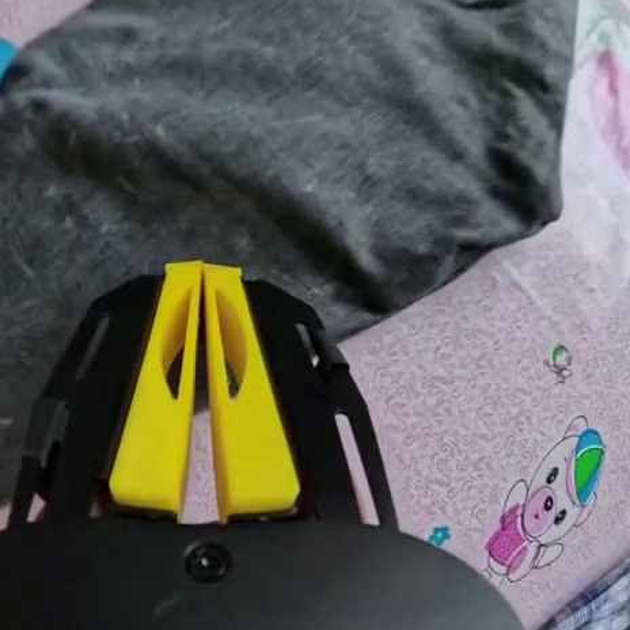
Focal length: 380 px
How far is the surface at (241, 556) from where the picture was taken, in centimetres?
about 4.9 cm
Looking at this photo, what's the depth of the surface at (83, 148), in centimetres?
about 13.9 cm
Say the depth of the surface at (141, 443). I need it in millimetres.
about 63 mm
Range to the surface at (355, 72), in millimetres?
about 169 mm
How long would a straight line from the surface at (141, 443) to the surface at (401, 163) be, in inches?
about 6.4 in
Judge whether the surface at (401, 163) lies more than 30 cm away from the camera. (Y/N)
N
